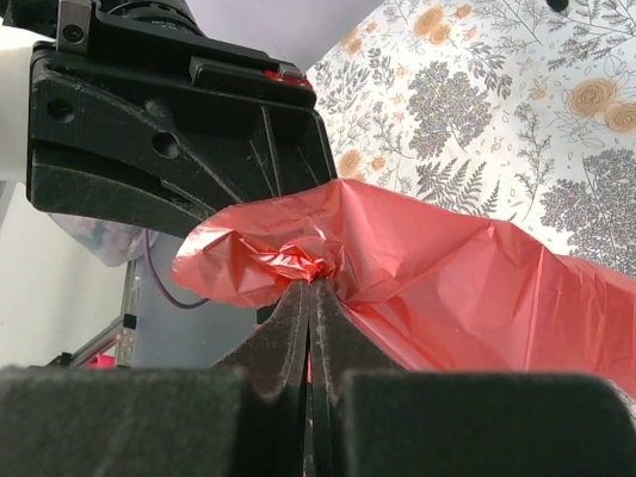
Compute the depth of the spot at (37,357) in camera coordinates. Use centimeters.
~215.6 centimeters
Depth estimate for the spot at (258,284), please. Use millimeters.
~145 millimeters
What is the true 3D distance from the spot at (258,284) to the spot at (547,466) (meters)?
~0.120 meters
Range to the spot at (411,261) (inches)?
~6.2 inches
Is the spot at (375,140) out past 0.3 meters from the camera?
yes
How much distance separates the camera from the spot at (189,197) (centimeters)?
~16.0 centimeters
